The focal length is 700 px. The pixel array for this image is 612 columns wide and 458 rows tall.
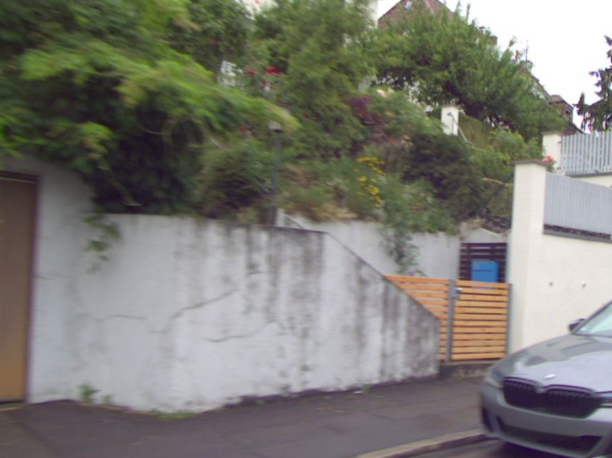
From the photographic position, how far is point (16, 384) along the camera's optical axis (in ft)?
24.2

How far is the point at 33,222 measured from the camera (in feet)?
24.9

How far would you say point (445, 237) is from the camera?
1100cm

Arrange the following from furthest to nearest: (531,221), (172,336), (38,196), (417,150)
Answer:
(417,150) → (531,221) → (38,196) → (172,336)

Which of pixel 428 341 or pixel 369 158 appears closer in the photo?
pixel 428 341

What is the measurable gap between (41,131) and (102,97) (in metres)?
0.74

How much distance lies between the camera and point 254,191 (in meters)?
9.92

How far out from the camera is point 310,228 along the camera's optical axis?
9.56 metres

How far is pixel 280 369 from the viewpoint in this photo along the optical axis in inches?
305

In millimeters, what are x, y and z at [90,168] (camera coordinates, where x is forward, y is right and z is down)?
(7149, -2105, -563)

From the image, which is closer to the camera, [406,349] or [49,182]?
[49,182]

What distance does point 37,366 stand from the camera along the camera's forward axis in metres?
7.49

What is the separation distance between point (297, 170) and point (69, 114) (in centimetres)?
356

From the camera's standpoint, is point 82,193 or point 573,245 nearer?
point 82,193

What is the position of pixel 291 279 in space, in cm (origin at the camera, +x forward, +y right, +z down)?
(793, -14, 55)

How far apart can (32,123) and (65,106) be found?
633 mm

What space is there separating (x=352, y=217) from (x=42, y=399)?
4.60 meters

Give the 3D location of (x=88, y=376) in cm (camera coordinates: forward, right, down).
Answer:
(757, -229, 152)

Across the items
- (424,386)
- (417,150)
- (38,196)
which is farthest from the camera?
(417,150)

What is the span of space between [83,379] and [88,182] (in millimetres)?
2038

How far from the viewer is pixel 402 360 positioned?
344 inches

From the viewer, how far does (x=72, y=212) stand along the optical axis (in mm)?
7791

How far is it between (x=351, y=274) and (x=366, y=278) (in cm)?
22
